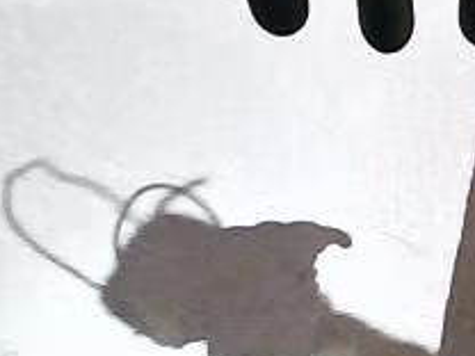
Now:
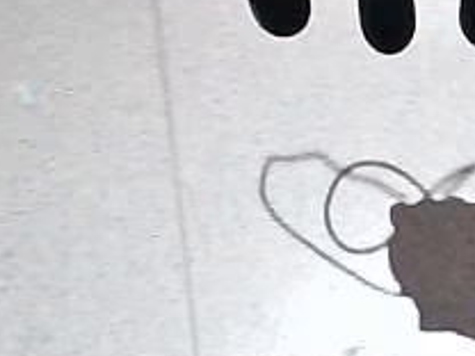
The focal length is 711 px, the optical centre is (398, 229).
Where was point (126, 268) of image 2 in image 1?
out of view
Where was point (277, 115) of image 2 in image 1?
out of view
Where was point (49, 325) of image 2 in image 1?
out of view
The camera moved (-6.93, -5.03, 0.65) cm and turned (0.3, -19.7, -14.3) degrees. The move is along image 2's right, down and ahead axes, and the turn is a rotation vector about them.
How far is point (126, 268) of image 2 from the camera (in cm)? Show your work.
Same point in image 1: out of view, so can't triangulate
Depth: about 56.0 cm
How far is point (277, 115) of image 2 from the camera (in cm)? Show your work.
Same point in image 1: out of view, so can't triangulate
Depth: about 58.1 cm
